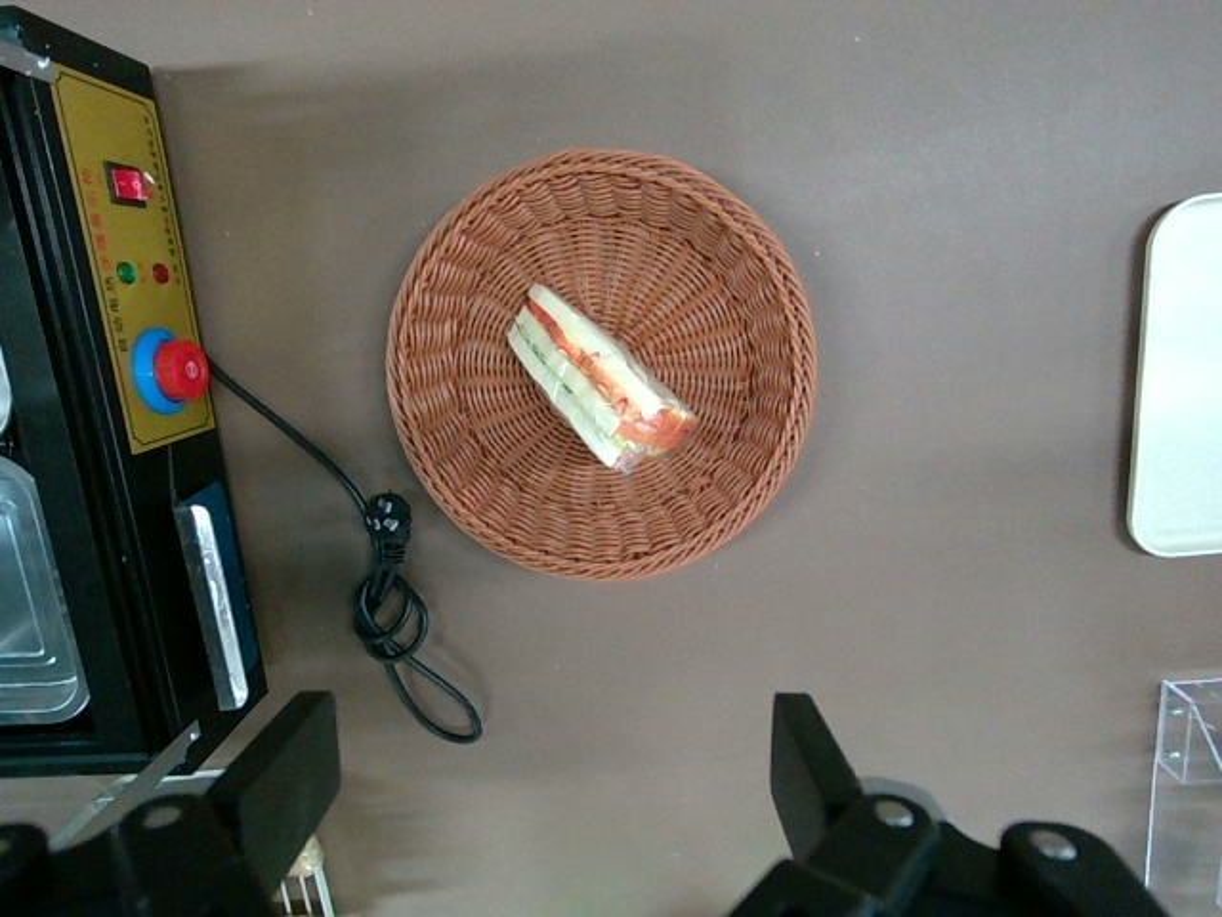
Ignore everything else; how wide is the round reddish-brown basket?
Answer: approximately 29.2 cm
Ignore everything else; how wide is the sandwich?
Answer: approximately 5.5 cm
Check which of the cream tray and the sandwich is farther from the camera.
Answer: the cream tray
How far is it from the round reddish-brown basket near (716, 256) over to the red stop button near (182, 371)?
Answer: approximately 37.2 cm
